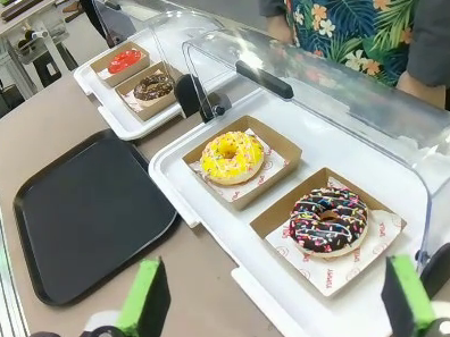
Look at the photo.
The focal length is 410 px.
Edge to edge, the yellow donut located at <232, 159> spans 9.3 centimeters.
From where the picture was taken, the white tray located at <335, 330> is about 39.8 centimeters away.
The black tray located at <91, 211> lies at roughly 64.1 centimeters from the camera.
